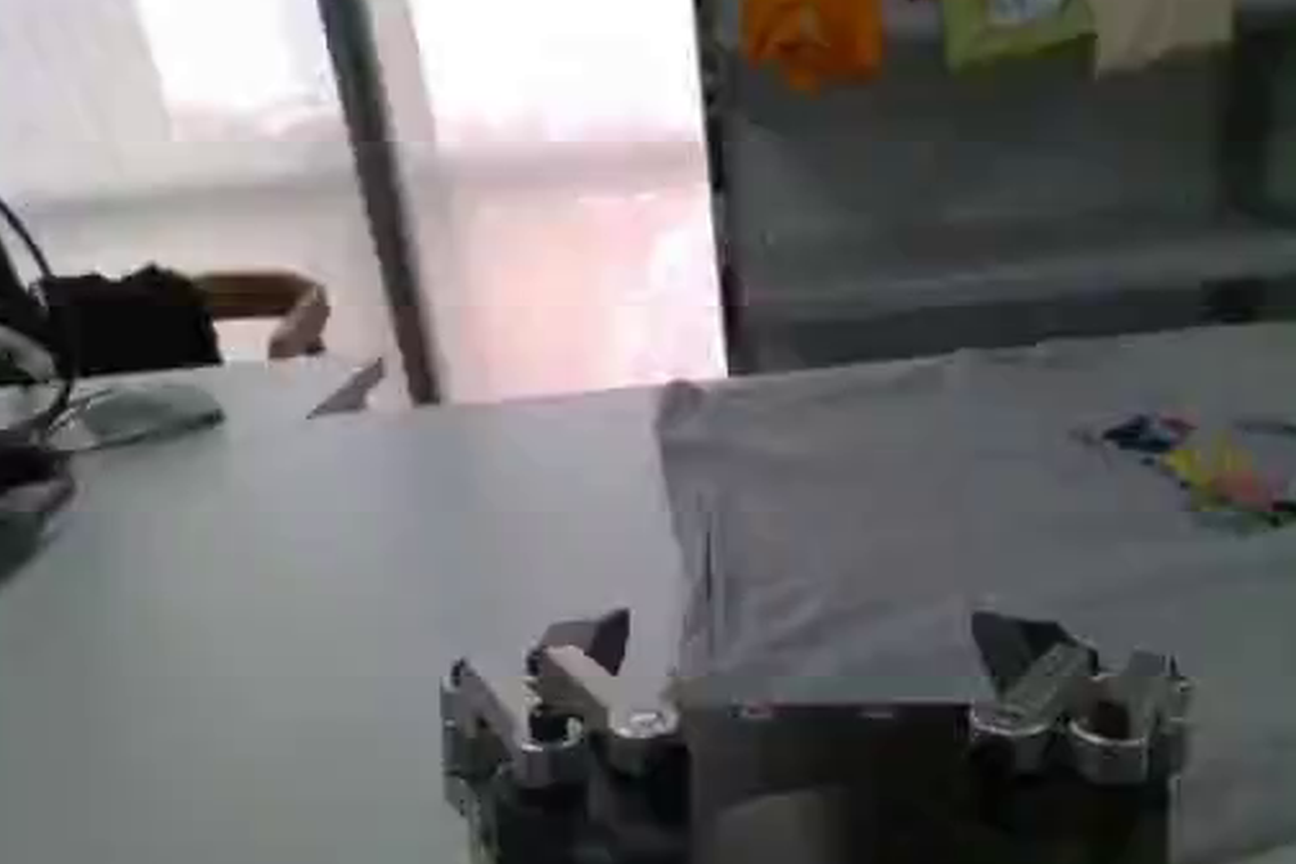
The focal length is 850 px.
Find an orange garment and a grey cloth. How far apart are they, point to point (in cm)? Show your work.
Orange garment: pixel (813, 32), depth ≈ 105.7 cm
Grey cloth: pixel (893, 495), depth ≈ 47.7 cm
Difference in the image plane ≈ 52.0 cm
Depth difference = 105.7 - 47.7 = 58.0 cm
Total distance = √(difference in the image plane² + depth difference²) = √(52.0² + 58.0²) = 77.9 cm
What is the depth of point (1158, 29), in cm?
108.7
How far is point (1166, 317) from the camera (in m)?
1.590
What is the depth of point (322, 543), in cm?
49.1
